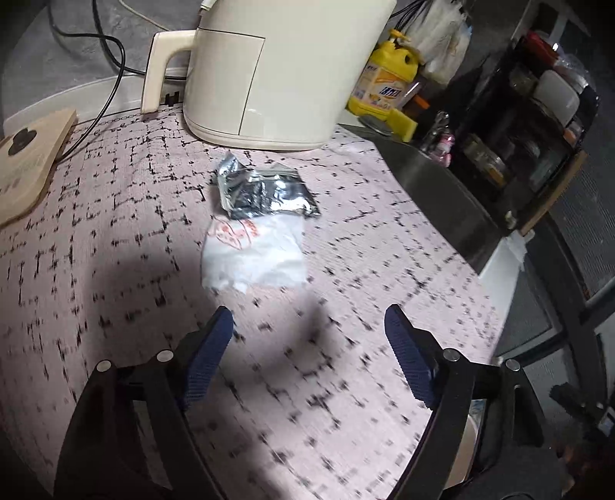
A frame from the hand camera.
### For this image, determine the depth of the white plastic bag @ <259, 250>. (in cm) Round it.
18 cm or so.

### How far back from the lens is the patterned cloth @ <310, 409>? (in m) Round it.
0.12 m, roughly.

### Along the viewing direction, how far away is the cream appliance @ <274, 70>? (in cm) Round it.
About 18 cm from the camera.

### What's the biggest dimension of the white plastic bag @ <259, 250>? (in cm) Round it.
My estimate is 8 cm.

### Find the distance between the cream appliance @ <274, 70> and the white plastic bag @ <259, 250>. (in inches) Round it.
Looks like 7 in.

